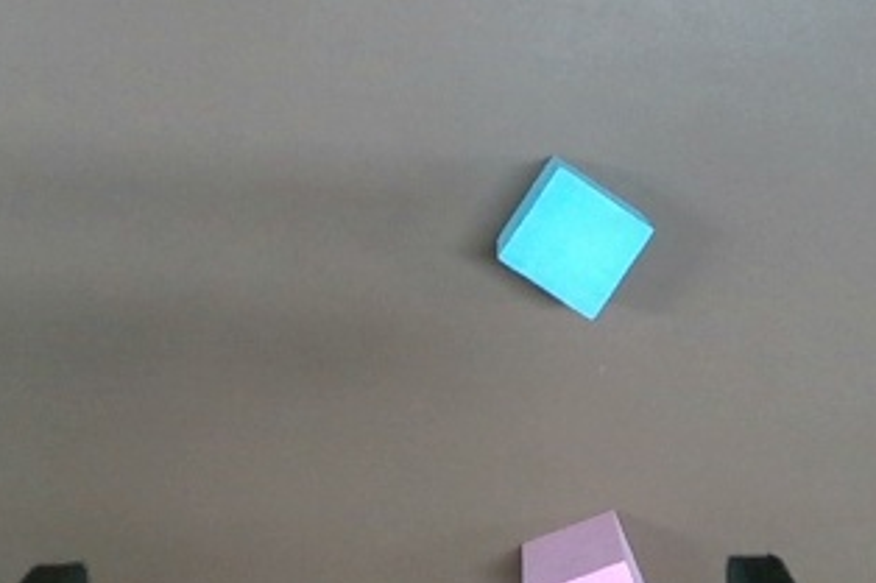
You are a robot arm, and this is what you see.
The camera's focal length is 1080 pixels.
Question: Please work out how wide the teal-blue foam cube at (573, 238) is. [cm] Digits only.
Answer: 6.4

